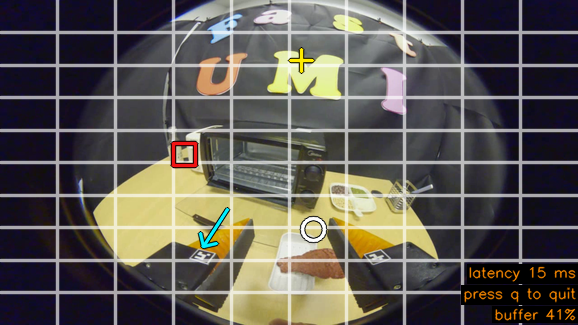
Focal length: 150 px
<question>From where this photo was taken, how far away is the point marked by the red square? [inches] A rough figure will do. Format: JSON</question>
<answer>{"result_in": 24}</answer>
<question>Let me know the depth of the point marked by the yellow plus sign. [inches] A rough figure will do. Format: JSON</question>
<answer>{"result_in": 21}</answer>
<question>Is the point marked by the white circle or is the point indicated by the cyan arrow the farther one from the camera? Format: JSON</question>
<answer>{"result": "point marked by the white circle"}</answer>
